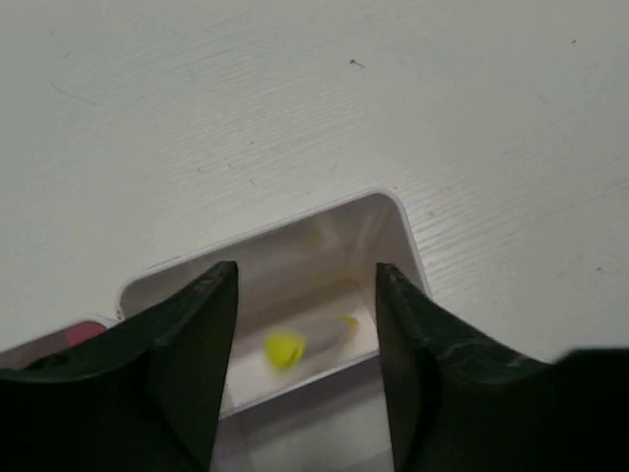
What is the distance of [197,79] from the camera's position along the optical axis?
12.74 inches

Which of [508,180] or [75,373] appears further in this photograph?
[508,180]

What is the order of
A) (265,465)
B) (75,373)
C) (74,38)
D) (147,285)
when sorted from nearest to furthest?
(75,373)
(147,285)
(265,465)
(74,38)

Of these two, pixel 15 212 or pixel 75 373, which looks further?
pixel 15 212

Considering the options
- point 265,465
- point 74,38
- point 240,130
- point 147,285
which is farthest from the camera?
point 74,38

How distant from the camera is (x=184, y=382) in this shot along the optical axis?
95 millimetres

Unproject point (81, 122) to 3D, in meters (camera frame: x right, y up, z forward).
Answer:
(-0.151, 0.074, 0.317)

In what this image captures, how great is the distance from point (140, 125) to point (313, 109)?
0.113 meters

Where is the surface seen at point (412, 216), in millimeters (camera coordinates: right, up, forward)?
(59, 12, 296)

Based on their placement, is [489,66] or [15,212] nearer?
[15,212]

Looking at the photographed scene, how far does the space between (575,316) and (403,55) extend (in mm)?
196

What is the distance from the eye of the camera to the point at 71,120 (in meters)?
0.317

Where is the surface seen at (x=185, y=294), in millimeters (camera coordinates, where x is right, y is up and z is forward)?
(-30, -13, 114)

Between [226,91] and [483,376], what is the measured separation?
291 mm

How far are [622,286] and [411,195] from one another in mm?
133

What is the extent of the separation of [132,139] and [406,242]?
8.67 inches

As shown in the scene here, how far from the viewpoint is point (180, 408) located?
0.093m

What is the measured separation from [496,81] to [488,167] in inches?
2.48

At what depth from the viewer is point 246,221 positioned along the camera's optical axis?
0.297m

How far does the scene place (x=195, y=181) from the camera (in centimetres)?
30.4

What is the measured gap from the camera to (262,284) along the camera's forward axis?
0.216 metres

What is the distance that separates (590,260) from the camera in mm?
286

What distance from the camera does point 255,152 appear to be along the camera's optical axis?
30.9cm
